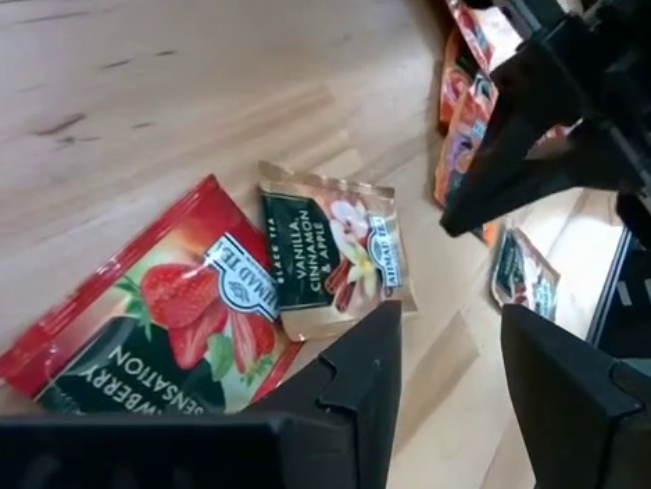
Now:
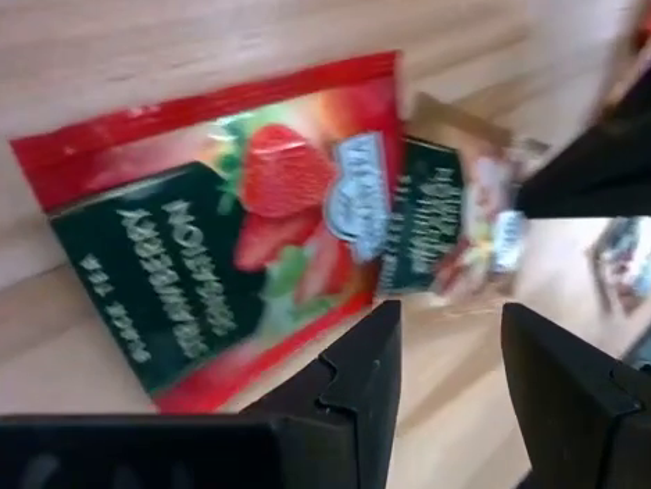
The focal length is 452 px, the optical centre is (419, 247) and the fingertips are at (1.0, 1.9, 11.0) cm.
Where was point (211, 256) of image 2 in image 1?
[156, 370]
